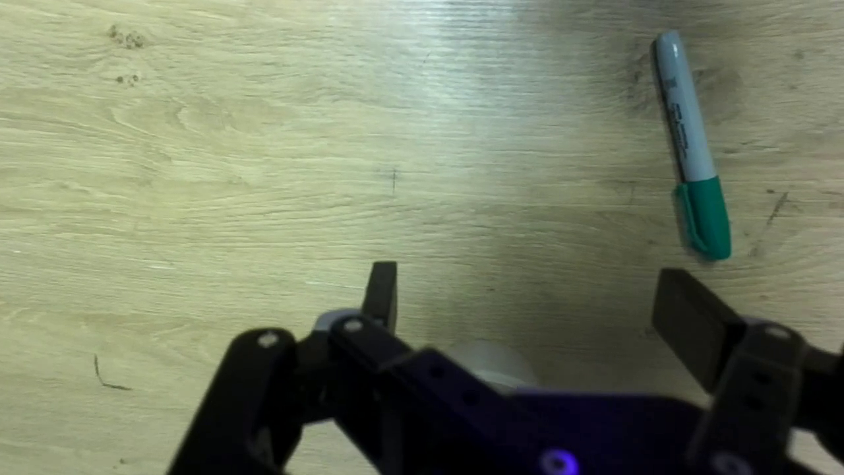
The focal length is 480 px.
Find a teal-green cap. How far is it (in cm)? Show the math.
Position in the image: (699, 193)
Opposite edges: (696, 181), (716, 259)
Size in pixels = √((716 − 696)² + (259 − 181)²) = 81 px
True size ≈ 4.9 cm
Distance = focal length × true size ÷ size in pixels = 480 × 4.9 ÷ 81 = 29.0 cm
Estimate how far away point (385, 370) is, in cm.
9.3
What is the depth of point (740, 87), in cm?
28.0
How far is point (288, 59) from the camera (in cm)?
31.0
